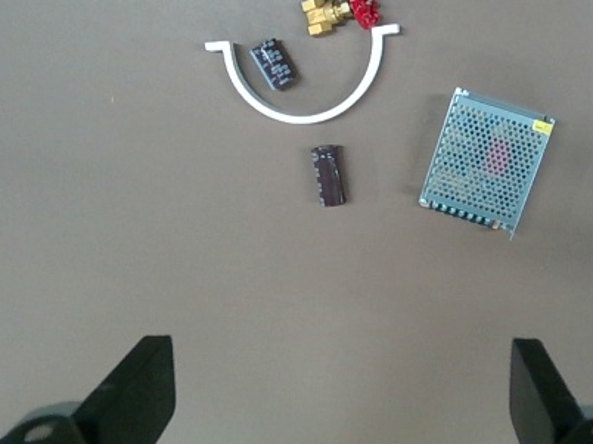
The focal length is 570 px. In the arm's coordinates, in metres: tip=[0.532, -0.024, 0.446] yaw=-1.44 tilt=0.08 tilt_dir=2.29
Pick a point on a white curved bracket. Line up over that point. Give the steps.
White curved bracket: at (381, 30)
Where the gripper would land: (397, 155)
Gap right in the picture ≈ -0.013 m
Gap up in the picture ≈ 0.129 m
Picture right, in the arm's axes = (cos(yaw), sin(yaw)) = (cos(-1.44), sin(-1.44)) = (0.130, -0.991)
Picture up, in the arm's axes = (-sin(yaw), cos(yaw)) = (0.991, 0.130)
Move = gap right * picture right + gap up * picture up = -0.013 * (0.130, -0.991) + 0.129 * (0.991, 0.130) = (0.126, 0.030) m
Target = tip + move = (0.532, -0.024) + (0.126, 0.030) = (0.658, 0.006) m
Distance to move = sqrt(0.126^2 + 0.030^2) = 0.130 m
Lined up already (within 0.02 m)? 0.130 >= 0.02, so no
